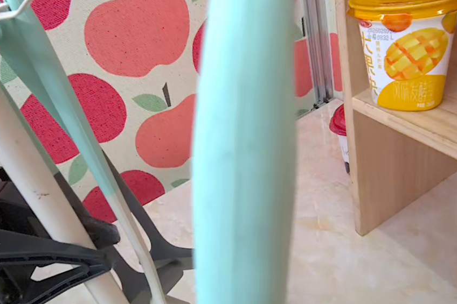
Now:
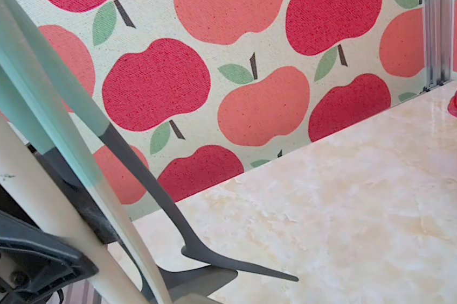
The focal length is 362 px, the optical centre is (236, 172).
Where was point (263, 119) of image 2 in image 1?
[179, 141]
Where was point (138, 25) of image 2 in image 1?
hidden
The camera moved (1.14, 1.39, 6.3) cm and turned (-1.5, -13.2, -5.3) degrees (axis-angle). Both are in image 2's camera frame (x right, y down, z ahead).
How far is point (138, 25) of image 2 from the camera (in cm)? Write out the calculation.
Match in image 1: hidden, so can't triangulate
Depth by eye: about 58.0 cm
